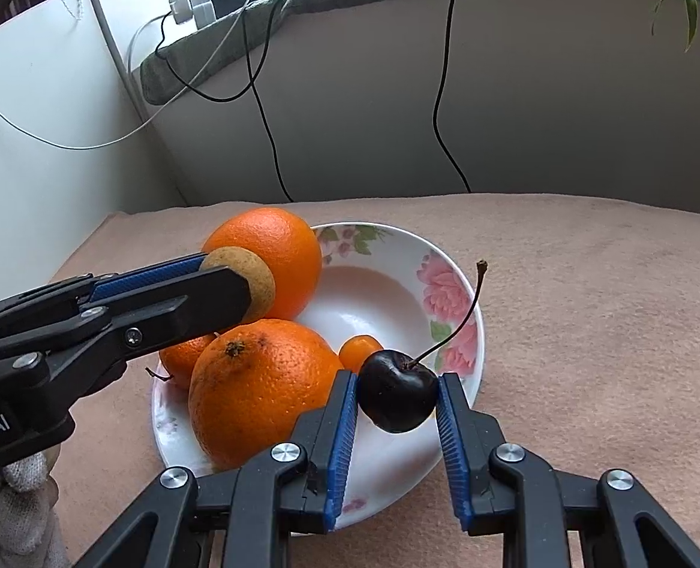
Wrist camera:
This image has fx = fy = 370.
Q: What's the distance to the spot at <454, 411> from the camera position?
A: 9.3 cm
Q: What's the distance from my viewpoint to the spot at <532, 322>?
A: 17.8 cm
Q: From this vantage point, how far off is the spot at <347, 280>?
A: 21.9 cm
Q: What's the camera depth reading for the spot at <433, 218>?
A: 26.0 cm
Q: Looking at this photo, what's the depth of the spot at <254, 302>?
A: 11.9 cm
